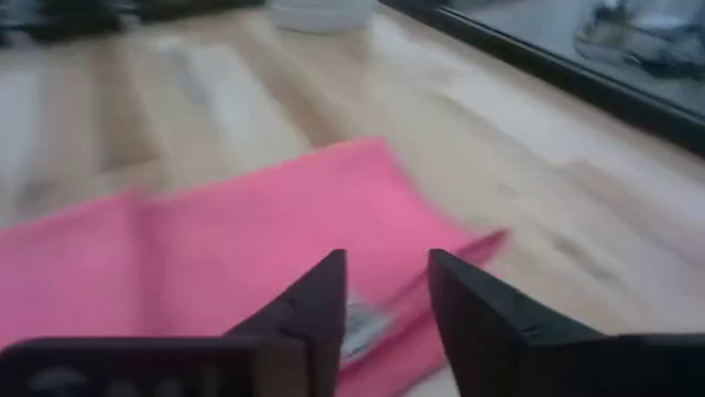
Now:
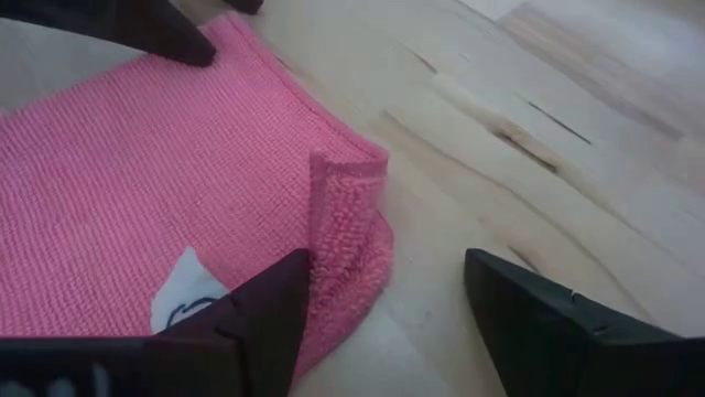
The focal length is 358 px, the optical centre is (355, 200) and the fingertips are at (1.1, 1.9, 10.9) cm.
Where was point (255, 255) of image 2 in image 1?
[392, 286]
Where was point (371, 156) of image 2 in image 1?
[482, 234]
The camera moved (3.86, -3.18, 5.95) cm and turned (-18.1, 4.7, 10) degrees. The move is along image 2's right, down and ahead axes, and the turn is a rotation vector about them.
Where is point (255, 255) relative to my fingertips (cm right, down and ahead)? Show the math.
Same point in image 1: (392, 286)
Lens distortion: small
With the camera's turn undone = (392, 286) rotated by (18.1, -4.7, -10) degrees = (366, 167)
Disparity in x = 366 - 255 = 111 px
Pixels from centre = 366 - 355 = 11 px
Depth = (focal length * move right - pixels from centre * move ahead) / disparity = (358 * 3.86 - 11 * 5.95) / 111 = (1381.88 - 65.45) / 111 = 1316.43 / 111 = 11.9 cm
Right of the camera = (x - centre x) * depth / focal length = (255 - 355) * 11.9 / 358 = -3.3 cm
Down from the camera = (y - centre y) * depth / focal length = (255 - 200) * 11.9 / 358 = 1.8 cm
From the fingertips = (right, down, depth) - fingertips = (-3.3, 1.8, 11.9) - (1.1, 1.9, 10.9) = (-4.4, -0.1, 1.0) cm
Between the fingers? maybe
